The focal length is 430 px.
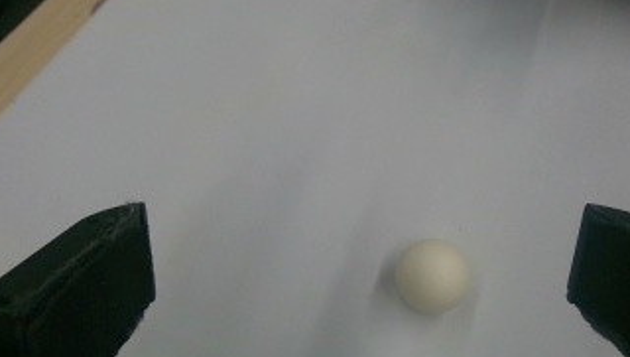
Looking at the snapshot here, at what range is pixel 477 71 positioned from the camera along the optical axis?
1.118 ft

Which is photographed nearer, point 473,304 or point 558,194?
point 473,304

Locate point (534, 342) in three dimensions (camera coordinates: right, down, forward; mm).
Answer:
(122, 91, 232)

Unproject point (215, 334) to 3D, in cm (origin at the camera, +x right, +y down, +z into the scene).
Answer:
(-5.9, 9.2, 25.2)

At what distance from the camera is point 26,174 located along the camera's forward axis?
330mm

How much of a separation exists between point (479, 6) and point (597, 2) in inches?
3.96

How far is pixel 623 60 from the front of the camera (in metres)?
0.333

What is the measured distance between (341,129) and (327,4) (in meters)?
0.148

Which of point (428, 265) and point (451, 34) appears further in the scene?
point (451, 34)

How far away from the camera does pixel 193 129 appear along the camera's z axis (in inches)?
13.30

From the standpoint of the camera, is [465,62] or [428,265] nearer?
[428,265]

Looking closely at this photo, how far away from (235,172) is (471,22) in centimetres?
24.1

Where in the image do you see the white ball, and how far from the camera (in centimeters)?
(434,277), 22.1 centimeters

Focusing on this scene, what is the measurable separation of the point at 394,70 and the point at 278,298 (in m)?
0.205

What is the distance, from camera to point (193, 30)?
0.401 meters

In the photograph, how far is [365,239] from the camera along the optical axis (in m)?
0.274

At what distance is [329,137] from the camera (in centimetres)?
32.1

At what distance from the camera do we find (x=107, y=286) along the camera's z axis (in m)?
0.070
